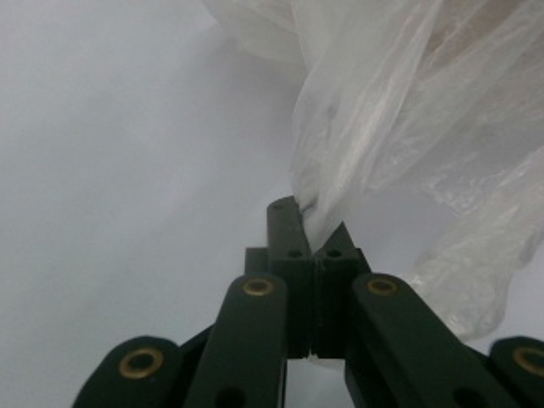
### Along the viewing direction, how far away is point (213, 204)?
about 15.6 centimetres

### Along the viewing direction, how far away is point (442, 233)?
about 15.9 centimetres

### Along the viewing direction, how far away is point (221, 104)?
about 17.8 centimetres

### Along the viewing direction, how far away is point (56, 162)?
about 15.5 centimetres

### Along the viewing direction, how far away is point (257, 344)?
about 5.8 centimetres

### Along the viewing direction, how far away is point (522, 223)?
about 16.6 centimetres

